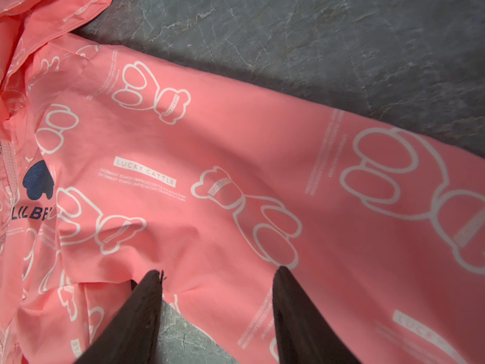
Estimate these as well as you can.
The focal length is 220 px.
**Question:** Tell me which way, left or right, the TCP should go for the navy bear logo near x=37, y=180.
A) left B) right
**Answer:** A) left

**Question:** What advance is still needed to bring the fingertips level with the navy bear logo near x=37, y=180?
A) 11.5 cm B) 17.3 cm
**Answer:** A) 11.5 cm

